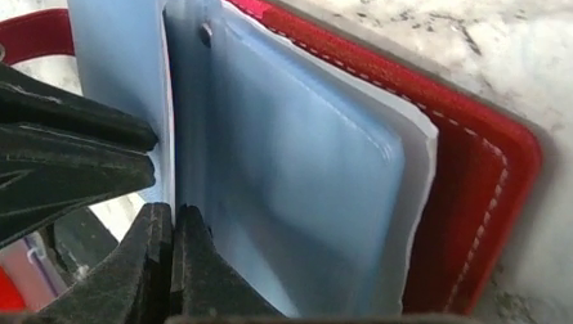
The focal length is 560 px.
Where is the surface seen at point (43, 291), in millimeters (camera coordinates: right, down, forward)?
(-248, 133, 542)

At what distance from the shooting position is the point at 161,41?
0.473ft

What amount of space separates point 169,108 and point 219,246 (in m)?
0.044

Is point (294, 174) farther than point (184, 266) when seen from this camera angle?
Yes

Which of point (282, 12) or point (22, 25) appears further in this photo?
point (22, 25)

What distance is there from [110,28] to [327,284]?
10.1cm

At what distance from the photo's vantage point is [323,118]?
104 mm

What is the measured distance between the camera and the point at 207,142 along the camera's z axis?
5.89 inches

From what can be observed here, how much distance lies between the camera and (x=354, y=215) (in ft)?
0.344

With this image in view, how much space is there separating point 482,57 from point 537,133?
0.54 inches

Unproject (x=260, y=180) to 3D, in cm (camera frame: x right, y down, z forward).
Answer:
(-0.7, 0.4, 13.2)

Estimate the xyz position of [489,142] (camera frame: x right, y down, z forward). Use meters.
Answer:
(0.030, -0.003, 0.090)

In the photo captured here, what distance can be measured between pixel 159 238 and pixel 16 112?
7.7cm

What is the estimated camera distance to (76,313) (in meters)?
0.074

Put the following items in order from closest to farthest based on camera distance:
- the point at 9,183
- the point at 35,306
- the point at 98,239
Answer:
the point at 9,183
the point at 98,239
the point at 35,306

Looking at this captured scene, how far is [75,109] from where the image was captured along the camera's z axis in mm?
160

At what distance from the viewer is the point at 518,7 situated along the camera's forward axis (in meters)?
0.083

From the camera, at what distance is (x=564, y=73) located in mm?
82

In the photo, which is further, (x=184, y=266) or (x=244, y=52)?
(x=244, y=52)

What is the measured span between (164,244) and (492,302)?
0.061 metres

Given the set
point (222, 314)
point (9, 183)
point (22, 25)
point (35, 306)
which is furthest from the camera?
point (35, 306)

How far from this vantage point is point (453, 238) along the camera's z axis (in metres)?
0.101
